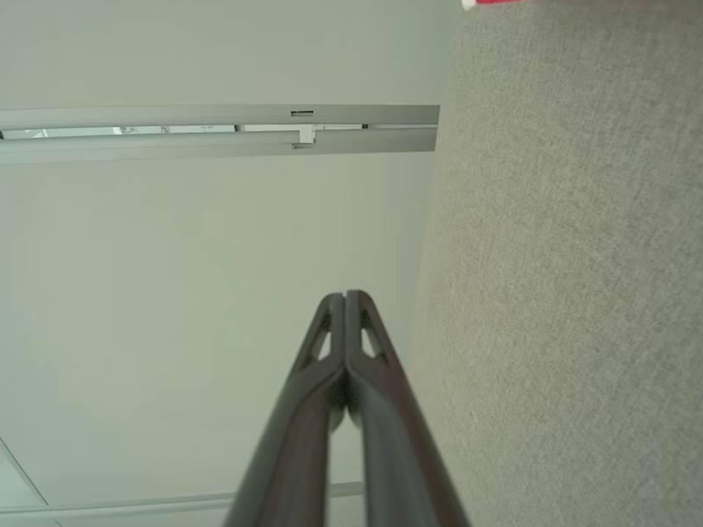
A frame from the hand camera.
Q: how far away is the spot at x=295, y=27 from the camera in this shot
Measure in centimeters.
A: Around 51.5 centimeters.
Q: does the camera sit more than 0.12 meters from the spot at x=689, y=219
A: yes
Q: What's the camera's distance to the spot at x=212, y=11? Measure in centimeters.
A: It's roughly 49.4 centimeters from the lens.
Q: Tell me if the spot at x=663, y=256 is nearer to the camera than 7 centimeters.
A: no
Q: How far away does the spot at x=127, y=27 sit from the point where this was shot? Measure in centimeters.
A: Maybe 48.9 centimeters.
